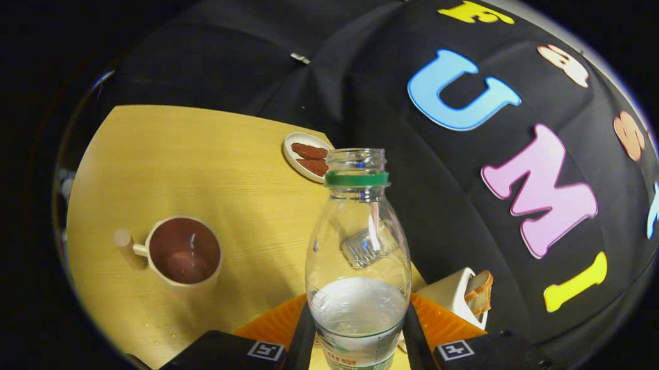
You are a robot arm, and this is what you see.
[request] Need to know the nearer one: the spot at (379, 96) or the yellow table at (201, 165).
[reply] the yellow table at (201, 165)
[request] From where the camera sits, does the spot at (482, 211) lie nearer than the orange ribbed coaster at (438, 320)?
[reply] no
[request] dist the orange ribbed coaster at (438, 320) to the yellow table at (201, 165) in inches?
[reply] about 18.0 inches
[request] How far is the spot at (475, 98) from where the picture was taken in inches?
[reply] about 18.6 inches
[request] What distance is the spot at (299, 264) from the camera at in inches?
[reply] about 13.5 inches
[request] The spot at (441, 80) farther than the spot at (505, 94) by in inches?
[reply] about 5.1 inches
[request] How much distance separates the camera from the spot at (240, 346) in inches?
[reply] about 2.2 inches
